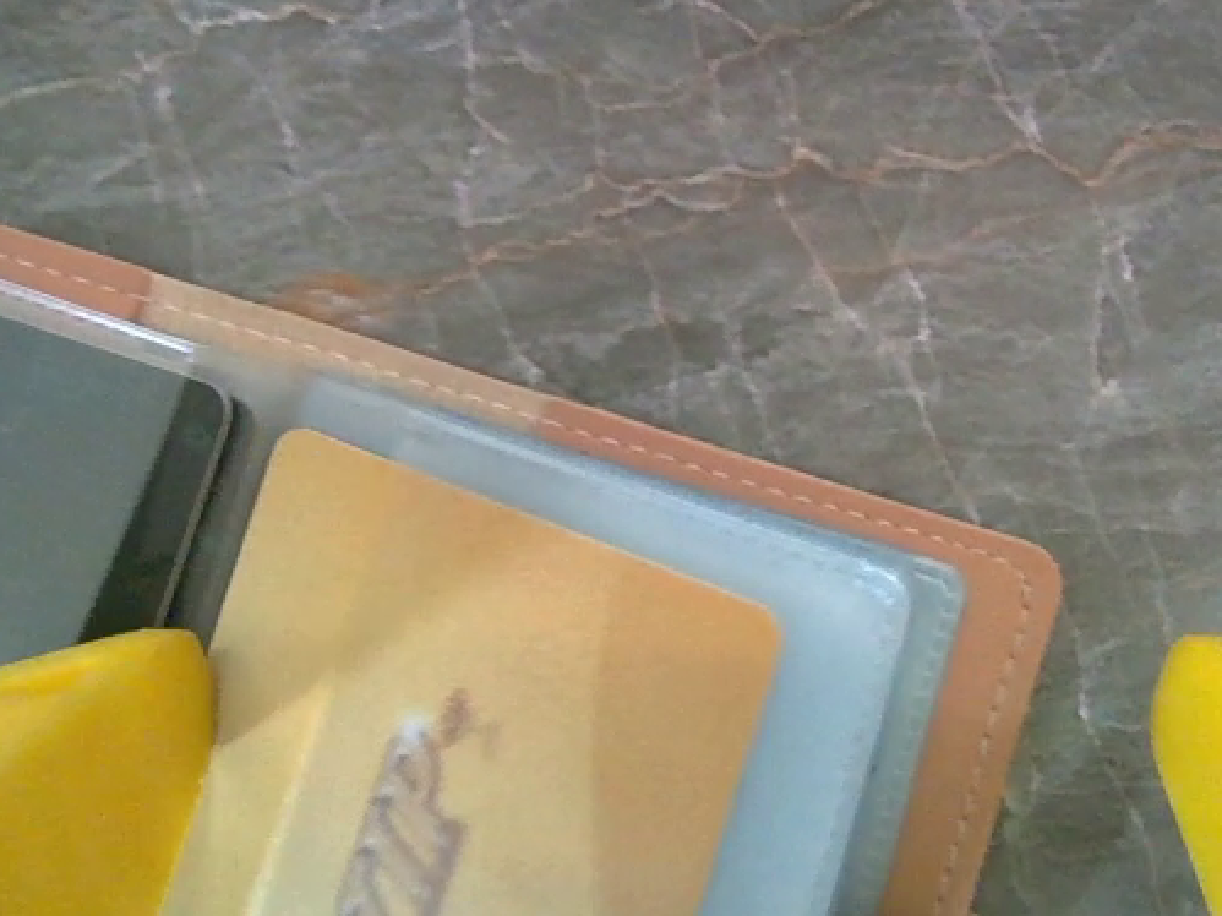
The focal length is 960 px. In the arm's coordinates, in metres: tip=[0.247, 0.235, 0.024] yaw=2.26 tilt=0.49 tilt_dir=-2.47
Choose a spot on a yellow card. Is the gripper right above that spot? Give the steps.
Yellow card: at (505, 728)
Where the gripper would land: (686, 676)
Offset right in the picture ~ -0.018 m
Offset up in the picture ~ -0.005 m
Picture right, in the arm's axes = (cos(yaw), sin(yaw)) = (cos(2.26), sin(2.26)) = (-0.636, 0.772)
Picture up, in the arm's axes = (-sin(yaw), cos(yaw)) = (-0.772, -0.636)
Move = offset right * picture right + offset up * picture up = -0.018 * (-0.636, 0.772) + (-0.005) * (-0.772, -0.636) = (0.015, -0.011) m
Goal = tip + move = (0.247, 0.235) + (0.015, -0.011) = (0.262, 0.224) m
Length of the move = sqrt(0.015**2 + (-0.011)**2) = 0.019 m
Lined up (within 0.02 m)? 0.019 < 0.02, so yes
